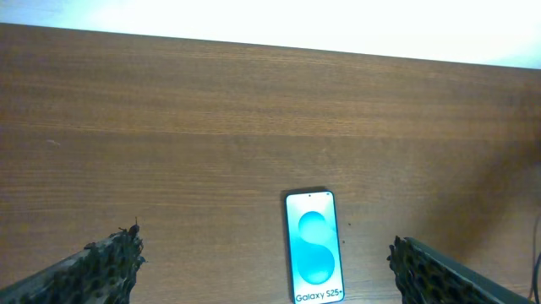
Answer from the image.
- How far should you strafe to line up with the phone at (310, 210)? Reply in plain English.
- Looks like 2 inches right.
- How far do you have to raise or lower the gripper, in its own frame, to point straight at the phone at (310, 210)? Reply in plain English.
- Move 7 inches down.
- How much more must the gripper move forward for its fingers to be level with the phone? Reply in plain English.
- About 10 inches along the axis.
